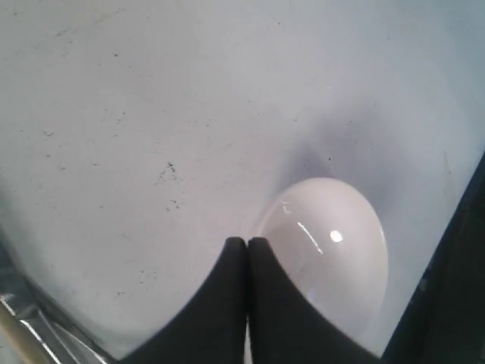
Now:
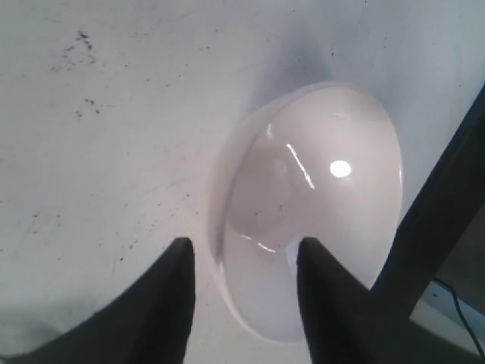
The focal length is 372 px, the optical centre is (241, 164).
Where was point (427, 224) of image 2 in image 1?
[442, 290]
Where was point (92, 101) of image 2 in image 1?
[175, 201]
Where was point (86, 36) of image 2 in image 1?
[172, 165]
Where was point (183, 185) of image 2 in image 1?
hidden
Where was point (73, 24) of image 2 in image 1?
[165, 159]
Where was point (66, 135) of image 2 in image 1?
[160, 221]
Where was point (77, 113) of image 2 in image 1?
[166, 208]
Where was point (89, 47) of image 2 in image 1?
[173, 170]
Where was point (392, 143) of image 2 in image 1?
[373, 216]
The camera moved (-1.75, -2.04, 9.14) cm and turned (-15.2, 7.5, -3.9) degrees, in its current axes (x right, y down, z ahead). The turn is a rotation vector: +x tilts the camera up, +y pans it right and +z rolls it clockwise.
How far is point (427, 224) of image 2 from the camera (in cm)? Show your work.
Same point in image 1: (442, 290)
Lens distortion: small
Without the rotation = (442, 290) rotated by (15.2, -7.5, 3.9) degrees = (369, 193)
Parallax in x = 369 - 427 = -58 px
Pixels from centre = 369 - 241 = 128 px
Depth = (focal length * move right - pixels from centre * move ahead) / parallax = (372 * (-1.75) - 128 * 9.14) / (-58) = (-651 - 1169.92) / (-58) = -1820.92 / (-58) = 31.4 cm
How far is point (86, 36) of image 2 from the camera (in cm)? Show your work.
Same point in image 1: (172, 165)
Lens distortion: small
Without the rotation = (172, 165) rotated by (15.2, -7.5, 3.9) degrees = (120, 55)
Parallax in x = 120 - 86 = 34 px
Pixels from centre = 120 - 241 = -121 px
Depth = (focal length * move right - pixels from centre * move ahead) / parallax = (372 * (-1.75) - (-121) * 9.14) / 34 = (-651 - (-1105.94)) / 34 = 454.94 / 34 = 13.4 cm
